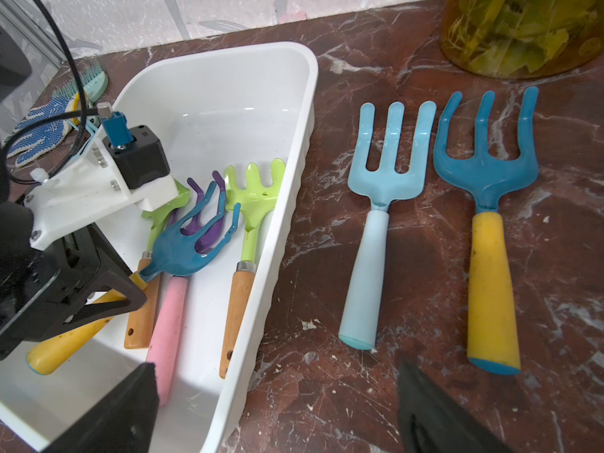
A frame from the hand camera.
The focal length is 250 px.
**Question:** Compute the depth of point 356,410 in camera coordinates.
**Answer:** 18.7 cm

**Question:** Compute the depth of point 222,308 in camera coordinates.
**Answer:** 23.2 cm

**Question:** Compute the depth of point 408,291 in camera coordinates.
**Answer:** 21.3 cm

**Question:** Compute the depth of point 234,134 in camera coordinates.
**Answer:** 31.8 cm

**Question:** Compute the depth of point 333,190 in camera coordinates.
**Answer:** 26.4 cm

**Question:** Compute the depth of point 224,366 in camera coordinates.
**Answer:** 19.0 cm

